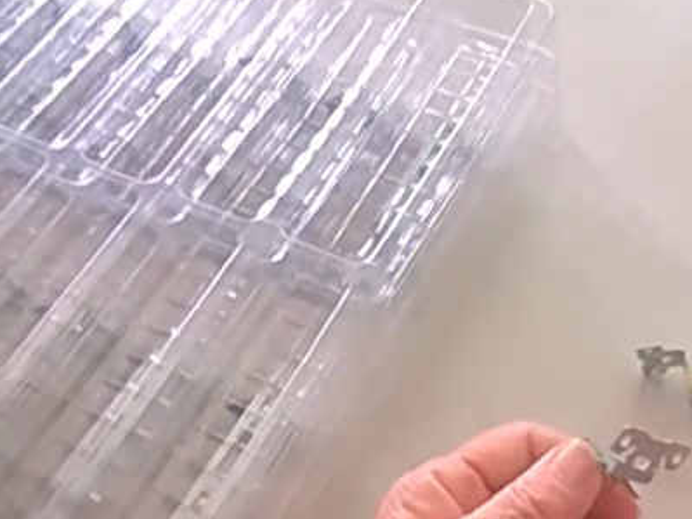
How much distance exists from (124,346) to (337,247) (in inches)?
3.89

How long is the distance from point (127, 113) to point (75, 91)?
36mm

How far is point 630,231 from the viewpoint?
511 mm

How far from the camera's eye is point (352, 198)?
18.68 inches

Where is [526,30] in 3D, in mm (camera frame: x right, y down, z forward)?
(82, -105, 474)

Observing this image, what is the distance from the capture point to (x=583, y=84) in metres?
0.558

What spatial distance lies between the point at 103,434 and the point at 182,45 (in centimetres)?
21.8

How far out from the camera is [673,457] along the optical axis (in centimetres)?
34.3

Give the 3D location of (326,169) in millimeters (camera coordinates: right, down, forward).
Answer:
(-8, -41, 485)

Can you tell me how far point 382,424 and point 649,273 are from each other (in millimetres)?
157

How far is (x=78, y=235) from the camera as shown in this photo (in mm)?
491

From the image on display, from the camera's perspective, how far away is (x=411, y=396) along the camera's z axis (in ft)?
1.473

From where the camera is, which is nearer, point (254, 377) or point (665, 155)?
point (254, 377)

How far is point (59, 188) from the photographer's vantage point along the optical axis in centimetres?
49.8

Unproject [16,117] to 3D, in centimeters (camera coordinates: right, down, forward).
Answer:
(-16.0, -7.0, 53.4)

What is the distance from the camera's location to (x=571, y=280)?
0.495 metres

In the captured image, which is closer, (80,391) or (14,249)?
(80,391)

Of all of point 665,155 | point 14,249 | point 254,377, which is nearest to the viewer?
point 254,377

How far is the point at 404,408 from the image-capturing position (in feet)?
1.459

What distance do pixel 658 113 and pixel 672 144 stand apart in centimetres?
2.2

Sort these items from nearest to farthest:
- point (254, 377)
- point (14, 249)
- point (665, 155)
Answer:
point (254, 377) < point (14, 249) < point (665, 155)

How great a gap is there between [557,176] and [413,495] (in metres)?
0.220

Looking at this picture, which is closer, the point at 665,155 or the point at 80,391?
the point at 80,391
